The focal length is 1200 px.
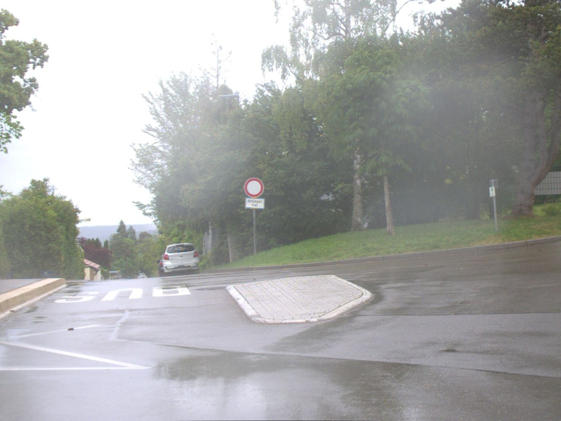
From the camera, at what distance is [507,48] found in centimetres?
3468

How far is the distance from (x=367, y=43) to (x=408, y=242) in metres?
8.65

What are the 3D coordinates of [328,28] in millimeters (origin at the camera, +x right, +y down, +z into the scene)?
(1544, -5878, 39053)

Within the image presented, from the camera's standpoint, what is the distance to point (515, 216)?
36.1m

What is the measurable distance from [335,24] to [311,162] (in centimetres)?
458

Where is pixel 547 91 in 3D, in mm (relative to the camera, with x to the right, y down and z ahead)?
(8068, -3564, 36412)

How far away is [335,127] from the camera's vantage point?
3633 cm

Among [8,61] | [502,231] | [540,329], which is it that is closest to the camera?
[540,329]

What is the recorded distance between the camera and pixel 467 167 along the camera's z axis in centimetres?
4275

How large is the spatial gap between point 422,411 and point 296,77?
28.9 m

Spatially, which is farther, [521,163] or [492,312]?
[521,163]

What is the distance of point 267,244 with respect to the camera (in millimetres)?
39660

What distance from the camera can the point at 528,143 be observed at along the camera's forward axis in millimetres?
41986

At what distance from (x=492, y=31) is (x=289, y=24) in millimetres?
7982

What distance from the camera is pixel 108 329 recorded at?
13997mm

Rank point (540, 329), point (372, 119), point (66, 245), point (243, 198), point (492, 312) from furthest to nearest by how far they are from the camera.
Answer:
point (66, 245) → point (243, 198) → point (372, 119) → point (492, 312) → point (540, 329)

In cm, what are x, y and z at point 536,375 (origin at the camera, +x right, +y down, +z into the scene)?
(203, 130, 955)

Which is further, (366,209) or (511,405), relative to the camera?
(366,209)

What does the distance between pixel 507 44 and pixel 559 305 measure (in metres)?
21.7

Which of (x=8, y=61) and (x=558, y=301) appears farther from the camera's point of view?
(x=8, y=61)

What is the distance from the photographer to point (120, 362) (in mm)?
10856

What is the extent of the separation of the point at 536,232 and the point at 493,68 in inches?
221

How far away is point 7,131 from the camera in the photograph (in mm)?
35556
